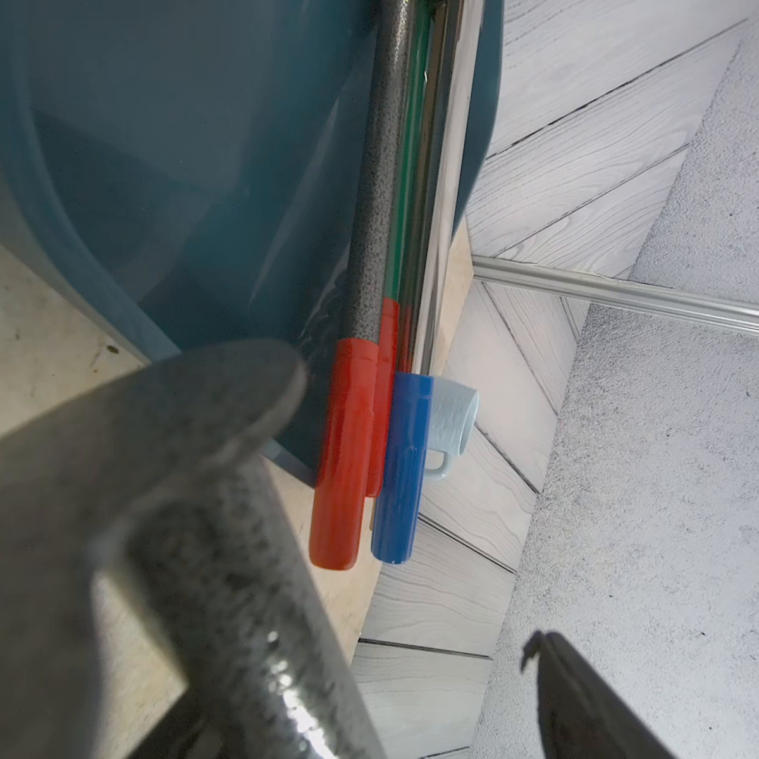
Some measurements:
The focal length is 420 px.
Operator: How far should the jaws open to grab the red grip at (339, 496)?
Robot: 23 mm
Operator: what's the real distance the red grip at (339, 496) to the mug at (453, 401)
Robot: 362 mm
